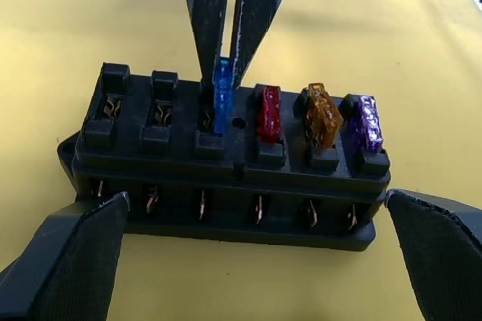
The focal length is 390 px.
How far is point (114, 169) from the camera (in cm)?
10.8
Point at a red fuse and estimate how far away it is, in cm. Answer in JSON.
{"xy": [270, 127], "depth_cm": 10.9}
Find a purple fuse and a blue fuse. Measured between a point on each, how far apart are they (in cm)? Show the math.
Purple fuse: at (364, 122), depth ≈ 11.5 cm
Blue fuse: at (222, 80), depth ≈ 10.6 cm
Difference in the image plane ≈ 4.3 cm
Depth difference = 11.5 - 10.6 = 0.9 cm
Distance = √(difference in the image plane² + depth difference²) = √(4.3² + 0.9²) = 4.4 cm
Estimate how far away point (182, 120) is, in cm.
11.5
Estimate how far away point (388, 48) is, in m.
0.199
